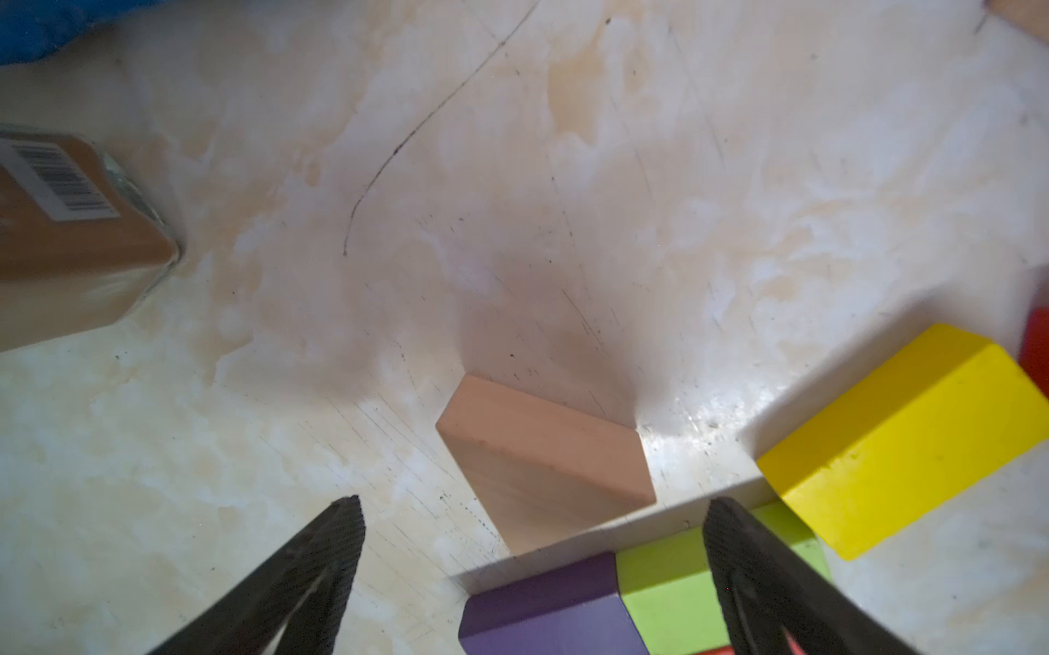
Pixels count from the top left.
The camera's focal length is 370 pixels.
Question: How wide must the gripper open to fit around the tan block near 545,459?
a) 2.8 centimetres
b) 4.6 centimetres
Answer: b)

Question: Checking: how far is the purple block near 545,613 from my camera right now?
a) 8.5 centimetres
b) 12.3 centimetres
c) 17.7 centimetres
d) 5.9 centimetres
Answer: b)

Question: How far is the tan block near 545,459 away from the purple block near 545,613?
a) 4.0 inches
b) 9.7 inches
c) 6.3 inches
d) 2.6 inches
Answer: d)

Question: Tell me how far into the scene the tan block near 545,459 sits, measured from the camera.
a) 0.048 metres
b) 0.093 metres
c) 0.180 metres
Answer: b)

